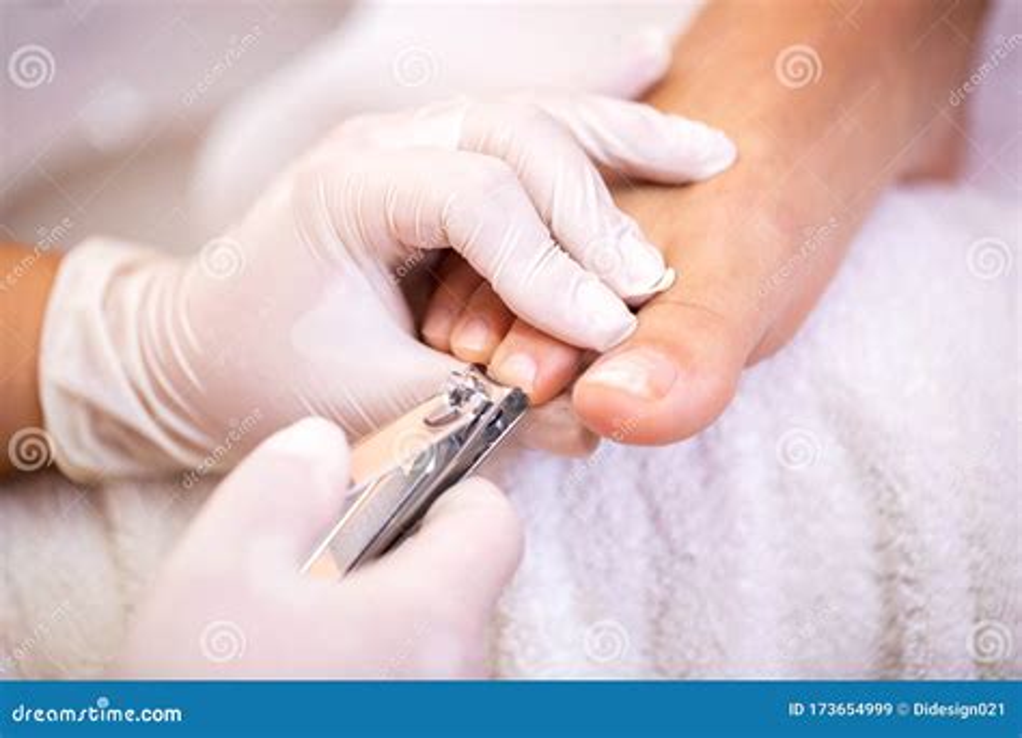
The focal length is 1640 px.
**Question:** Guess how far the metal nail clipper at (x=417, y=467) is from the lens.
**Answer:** 14.4 in

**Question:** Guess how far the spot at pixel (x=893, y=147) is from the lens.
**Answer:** 19.5 in

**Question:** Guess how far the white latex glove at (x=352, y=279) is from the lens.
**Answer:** 16.4 in

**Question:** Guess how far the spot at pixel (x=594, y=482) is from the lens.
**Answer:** 16.3 in

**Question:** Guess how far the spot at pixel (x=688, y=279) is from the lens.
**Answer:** 16.3 in

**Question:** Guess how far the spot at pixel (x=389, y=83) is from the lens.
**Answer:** 21.0 in

